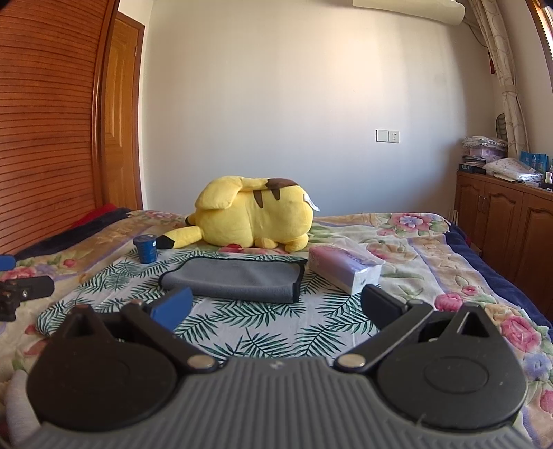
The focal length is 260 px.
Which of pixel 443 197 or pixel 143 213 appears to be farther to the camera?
pixel 443 197

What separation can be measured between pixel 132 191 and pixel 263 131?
1.095 metres

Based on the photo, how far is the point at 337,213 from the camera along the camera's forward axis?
1.711 m

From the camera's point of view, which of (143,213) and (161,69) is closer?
(143,213)

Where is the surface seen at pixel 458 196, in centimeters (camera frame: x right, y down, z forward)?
(127.7, -21.7, 148.1)

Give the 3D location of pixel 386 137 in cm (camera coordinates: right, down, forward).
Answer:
(71.8, -59.0, 151.7)

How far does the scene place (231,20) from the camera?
141.3 cm

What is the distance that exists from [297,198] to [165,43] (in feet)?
6.097

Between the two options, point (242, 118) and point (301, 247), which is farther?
point (242, 118)

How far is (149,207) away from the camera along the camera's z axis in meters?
1.922

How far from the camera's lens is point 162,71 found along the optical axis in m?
1.588

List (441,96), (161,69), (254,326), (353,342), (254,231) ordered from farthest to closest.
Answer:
1. (161,69)
2. (441,96)
3. (254,231)
4. (254,326)
5. (353,342)

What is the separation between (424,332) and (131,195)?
2.058 metres

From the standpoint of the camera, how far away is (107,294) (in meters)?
0.435

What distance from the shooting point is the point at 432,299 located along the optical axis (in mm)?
465

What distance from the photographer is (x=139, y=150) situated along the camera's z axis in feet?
5.719

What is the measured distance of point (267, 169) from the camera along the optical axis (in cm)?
170.2

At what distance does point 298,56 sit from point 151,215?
4.502 feet

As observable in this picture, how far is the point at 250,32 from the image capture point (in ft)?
4.696

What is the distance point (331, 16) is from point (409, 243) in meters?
1.631

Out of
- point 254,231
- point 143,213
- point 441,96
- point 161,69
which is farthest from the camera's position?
point 161,69

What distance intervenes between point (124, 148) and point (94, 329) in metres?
1.981

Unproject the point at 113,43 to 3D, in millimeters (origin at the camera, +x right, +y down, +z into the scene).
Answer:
(-1189, -1333, 1193)
